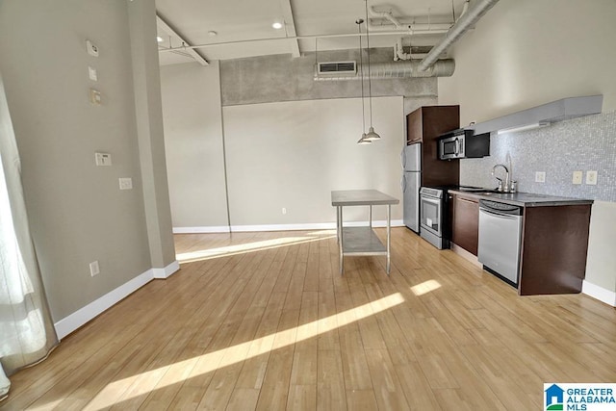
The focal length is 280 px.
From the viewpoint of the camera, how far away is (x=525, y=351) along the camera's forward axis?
1798 millimetres

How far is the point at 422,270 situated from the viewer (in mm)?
3332

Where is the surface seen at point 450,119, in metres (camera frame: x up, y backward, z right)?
(1.46, -4.75, 2.43)

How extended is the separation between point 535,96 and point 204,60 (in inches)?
212

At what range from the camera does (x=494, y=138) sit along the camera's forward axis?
12.6 ft

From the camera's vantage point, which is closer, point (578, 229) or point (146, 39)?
point (578, 229)

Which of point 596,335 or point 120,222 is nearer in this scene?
point 596,335

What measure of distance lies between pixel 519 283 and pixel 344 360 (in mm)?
1944

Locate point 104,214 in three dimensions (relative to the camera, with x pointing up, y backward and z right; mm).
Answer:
(-83, -2674, -1949)

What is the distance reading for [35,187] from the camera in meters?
1.99

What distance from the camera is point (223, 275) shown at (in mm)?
3438

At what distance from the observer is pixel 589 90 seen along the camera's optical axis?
246cm

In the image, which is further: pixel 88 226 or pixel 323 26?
pixel 323 26

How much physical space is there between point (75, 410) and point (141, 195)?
2.27 metres

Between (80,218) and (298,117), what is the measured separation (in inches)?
167

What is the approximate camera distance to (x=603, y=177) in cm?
237

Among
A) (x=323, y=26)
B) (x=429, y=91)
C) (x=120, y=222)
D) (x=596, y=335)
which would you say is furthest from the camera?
(x=429, y=91)

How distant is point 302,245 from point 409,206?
7.31ft

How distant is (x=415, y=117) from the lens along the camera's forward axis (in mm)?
5027

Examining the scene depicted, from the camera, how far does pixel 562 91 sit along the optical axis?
274 centimetres

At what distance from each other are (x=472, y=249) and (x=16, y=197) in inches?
168

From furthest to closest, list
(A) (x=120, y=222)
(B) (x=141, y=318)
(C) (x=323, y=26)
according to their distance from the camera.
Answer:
(C) (x=323, y=26) → (A) (x=120, y=222) → (B) (x=141, y=318)

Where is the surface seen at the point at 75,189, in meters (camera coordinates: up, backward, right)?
(0.14, -2.34, -1.95)
